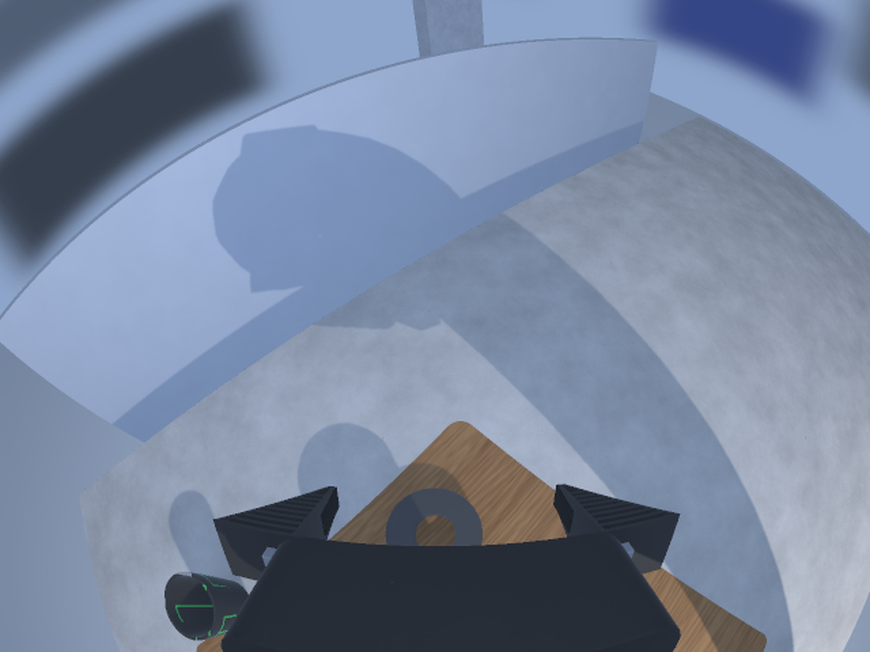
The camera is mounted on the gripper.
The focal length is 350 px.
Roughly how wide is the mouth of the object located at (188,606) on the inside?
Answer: 5.2 cm
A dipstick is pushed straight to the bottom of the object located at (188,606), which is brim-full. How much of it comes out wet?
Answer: 5.7 cm
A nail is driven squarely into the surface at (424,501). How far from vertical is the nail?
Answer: 0°
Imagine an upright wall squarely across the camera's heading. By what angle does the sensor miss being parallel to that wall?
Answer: 54°
